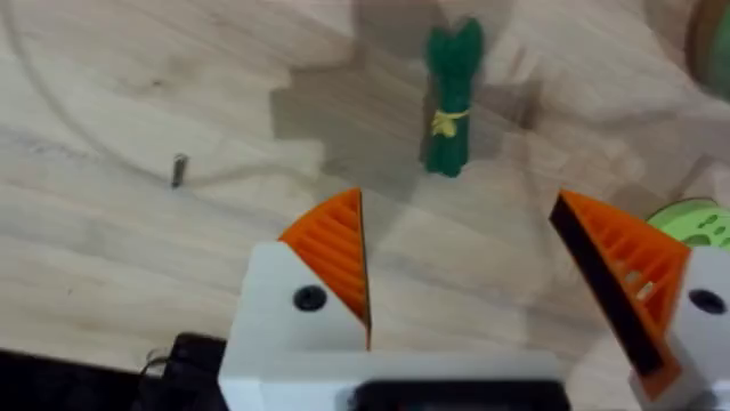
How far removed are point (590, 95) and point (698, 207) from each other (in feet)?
0.512

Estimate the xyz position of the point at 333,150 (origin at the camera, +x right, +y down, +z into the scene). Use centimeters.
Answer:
(-2.0, -4.2, 29.2)

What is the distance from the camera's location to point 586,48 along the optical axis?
0.277 meters

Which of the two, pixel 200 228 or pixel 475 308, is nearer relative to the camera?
pixel 200 228

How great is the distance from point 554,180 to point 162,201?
0.985ft

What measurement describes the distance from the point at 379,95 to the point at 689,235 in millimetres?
294

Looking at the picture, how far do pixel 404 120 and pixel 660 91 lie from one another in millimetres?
190

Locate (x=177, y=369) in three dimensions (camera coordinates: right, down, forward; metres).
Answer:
(-0.165, 0.143, 0.373)

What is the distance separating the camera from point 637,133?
317 mm

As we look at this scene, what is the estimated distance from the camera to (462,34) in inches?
10.01

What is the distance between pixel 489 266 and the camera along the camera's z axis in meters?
0.375

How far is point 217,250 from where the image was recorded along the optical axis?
32.8 centimetres

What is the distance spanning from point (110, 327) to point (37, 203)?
128 mm

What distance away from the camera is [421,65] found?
0.268m

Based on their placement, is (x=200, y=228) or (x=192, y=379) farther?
(x=192, y=379)

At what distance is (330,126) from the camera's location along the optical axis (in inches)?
11.12

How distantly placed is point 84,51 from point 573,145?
33.3 centimetres

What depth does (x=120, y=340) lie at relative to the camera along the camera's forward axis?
0.369 meters

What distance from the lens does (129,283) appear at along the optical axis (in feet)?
1.100

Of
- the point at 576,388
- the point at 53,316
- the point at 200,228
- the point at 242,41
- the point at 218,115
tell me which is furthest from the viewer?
the point at 576,388

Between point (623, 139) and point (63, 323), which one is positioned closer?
point (623, 139)

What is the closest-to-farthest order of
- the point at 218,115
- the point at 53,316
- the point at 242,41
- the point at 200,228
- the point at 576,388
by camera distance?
1. the point at 242,41
2. the point at 218,115
3. the point at 200,228
4. the point at 53,316
5. the point at 576,388

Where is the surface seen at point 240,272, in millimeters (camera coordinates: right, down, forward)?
(-100, 52, 343)
